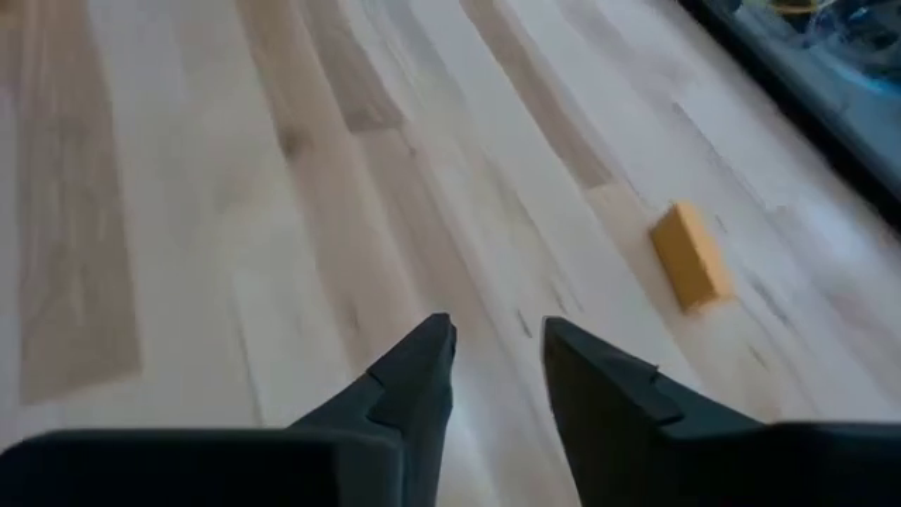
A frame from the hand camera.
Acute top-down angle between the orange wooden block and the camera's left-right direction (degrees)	77
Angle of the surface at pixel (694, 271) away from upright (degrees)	8
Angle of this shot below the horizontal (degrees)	59
